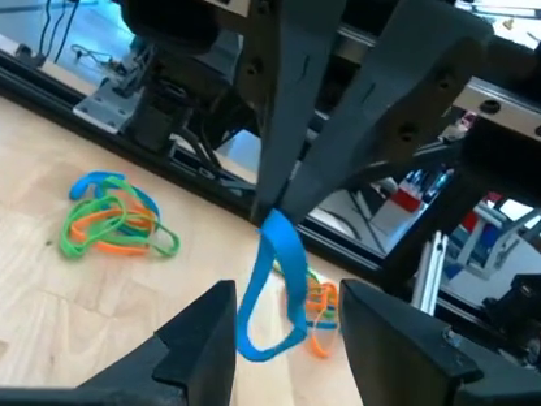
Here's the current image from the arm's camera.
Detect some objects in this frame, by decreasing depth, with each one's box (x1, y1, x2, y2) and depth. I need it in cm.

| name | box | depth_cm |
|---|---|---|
| green rubber band | [59, 177, 181, 259] | 34.2 |
| orange rubber band | [69, 208, 155, 255] | 31.5 |

